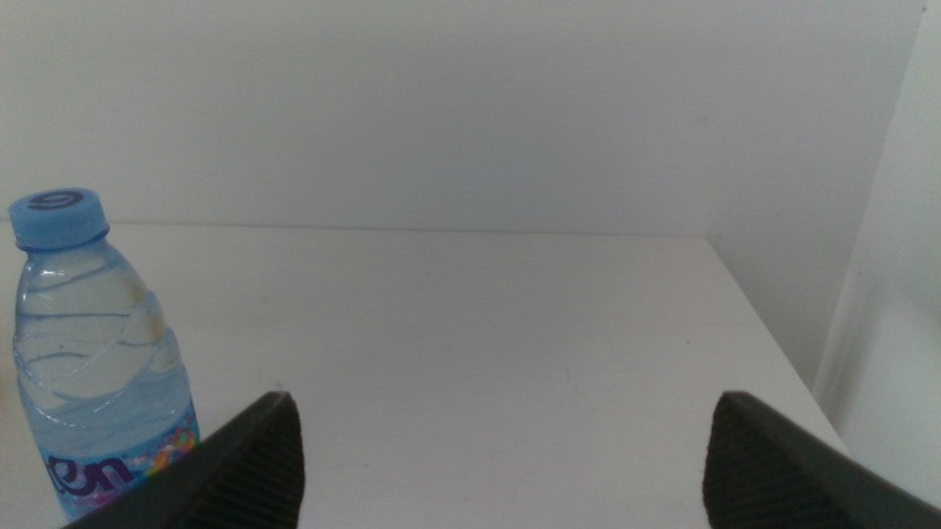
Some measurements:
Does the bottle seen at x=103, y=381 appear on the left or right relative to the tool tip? Going by the photo, left.
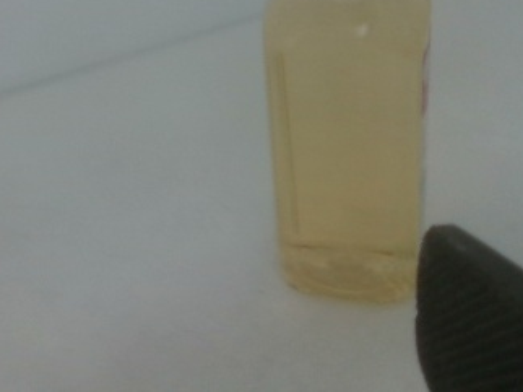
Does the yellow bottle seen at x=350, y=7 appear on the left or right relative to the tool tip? Going by the photo, right.
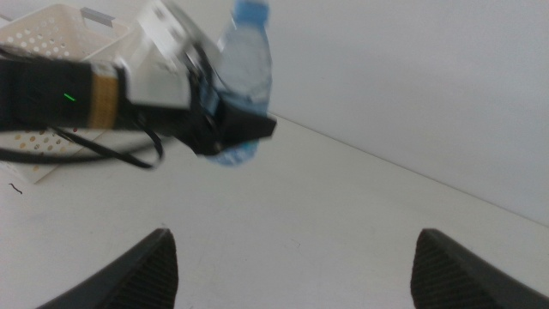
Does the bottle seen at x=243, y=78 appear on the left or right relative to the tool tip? Going by the photo, left.
